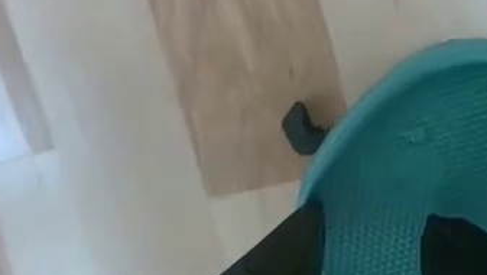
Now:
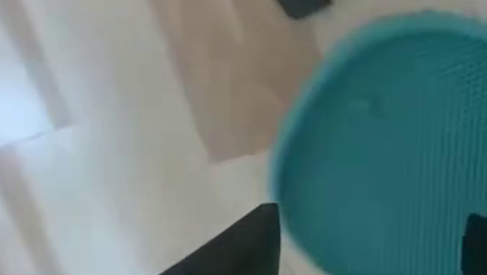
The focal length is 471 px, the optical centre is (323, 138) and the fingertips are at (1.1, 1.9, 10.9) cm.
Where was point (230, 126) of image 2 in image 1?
[235, 161]
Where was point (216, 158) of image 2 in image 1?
[217, 192]
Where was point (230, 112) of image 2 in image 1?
[238, 141]
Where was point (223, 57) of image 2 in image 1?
[232, 83]
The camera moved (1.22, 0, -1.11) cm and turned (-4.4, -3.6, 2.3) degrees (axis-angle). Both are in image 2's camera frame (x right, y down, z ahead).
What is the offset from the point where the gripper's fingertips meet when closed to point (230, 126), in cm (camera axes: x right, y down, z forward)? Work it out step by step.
In image 1: (235, 161)
Lens distortion: small
With the camera's turn undone = (235, 161) rotated by (4.4, 3.6, -2.3) degrees = (266, 128)
Disparity in x = 266 - 230 = 36 px
Pixels from centre = 266 - 323 = -57 px
Depth = (focal length * move right - pixels from centre * move ahead) / disparity = (471 * 1.22 - (-57) * (-1.11)) / 36 = (574.62 - 63.27) / 36 = 511.35 / 36 = 14.2 cm
Right of the camera = (x - centre x) * depth / focal length = (230 - 323) * 14.2 / 471 = -2.8 cm
Down from the camera = (y - centre y) * depth / focal length = (126 - 138) * 14.2 / 471 = -0.4 cm
From the fingertips = (right, down, depth) - fingertips = (-2.8, -0.4, 14.2) - (1.1, 1.9, 10.9) = (-3.9, -2.3, 3.3) cm
Would the fingertips close on that exact spot? no
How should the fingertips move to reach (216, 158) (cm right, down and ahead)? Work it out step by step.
In image 1: (217, 192)
Lens distortion: small
With the camera's turn undone = (217, 192) rotated by (4.4, 3.6, -2.3) degrees = (250, 159)
Disparity in x = 250 - 216 = 34 px
Pixels from centre = 250 - 323 = -73 px
Depth = (focal length * move right - pixels from centre * move ahead) / disparity = (471 * 1.22 - (-73) * (-1.11)) / 34 = (574.62 - 81.03) / 34 = 493.59 / 34 = 14.5 cm
Right of the camera = (x - centre x) * depth / focal length = (216 - 323) * 14.5 / 471 = -3.3 cm
Down from the camera = (y - centre y) * depth / focal length = (158 - 138) * 14.5 / 471 = 0.6 cm
From the fingertips = (right, down, depth) - fingertips = (-3.3, 0.6, 14.5) - (1.1, 1.9, 10.9) = (-4.4, -1.3, 3.6) cm
Would the fingertips close on that exact spot? no
